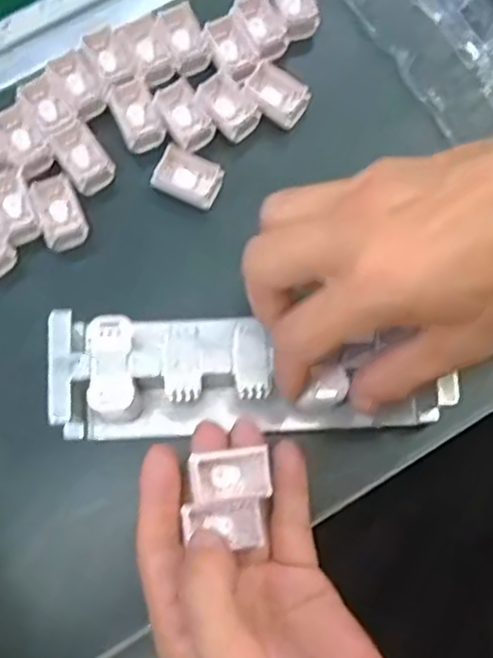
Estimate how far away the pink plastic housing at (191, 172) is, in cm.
36.4
